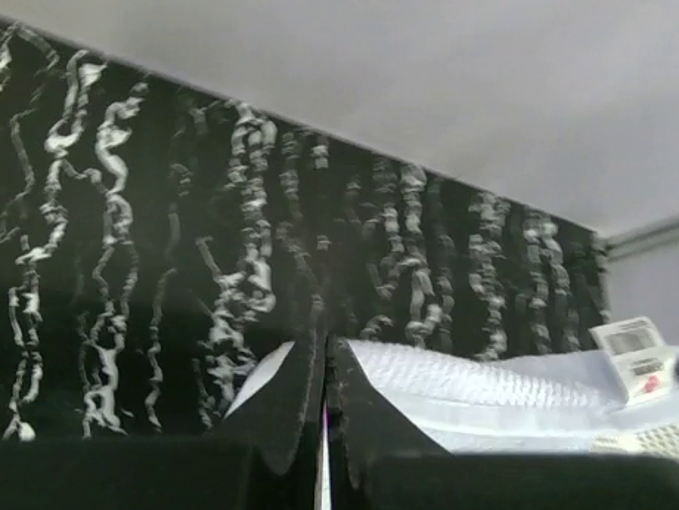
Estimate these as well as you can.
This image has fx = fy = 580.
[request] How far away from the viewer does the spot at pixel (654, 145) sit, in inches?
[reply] Approx. 26.5 inches.
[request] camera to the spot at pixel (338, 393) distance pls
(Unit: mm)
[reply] Approx. 98 millimetres.
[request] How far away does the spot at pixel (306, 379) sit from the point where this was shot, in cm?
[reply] Approx. 10.5 centimetres.
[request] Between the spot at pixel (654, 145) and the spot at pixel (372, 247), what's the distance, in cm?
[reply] Approx. 35.3 centimetres.
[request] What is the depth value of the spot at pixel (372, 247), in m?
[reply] Approx. 0.638 metres.
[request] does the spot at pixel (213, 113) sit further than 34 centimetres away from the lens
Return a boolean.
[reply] True
